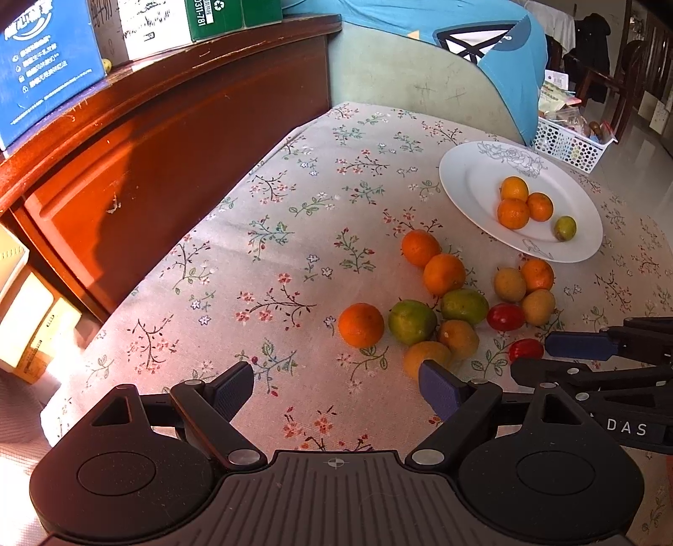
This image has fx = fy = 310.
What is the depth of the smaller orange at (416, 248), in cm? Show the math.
Actual size: about 2.8 cm
Opposite edges: (406, 258), (432, 235)
Size in pixels = sqrt((432 - 406)^2 + (258 - 235)^2) = 35 px
Depth = focal length * actual size / size in pixels = 310 * 2.8 / 35 = 24.8 cm
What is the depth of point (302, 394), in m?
0.192
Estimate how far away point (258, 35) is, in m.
0.235
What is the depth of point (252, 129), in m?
0.322
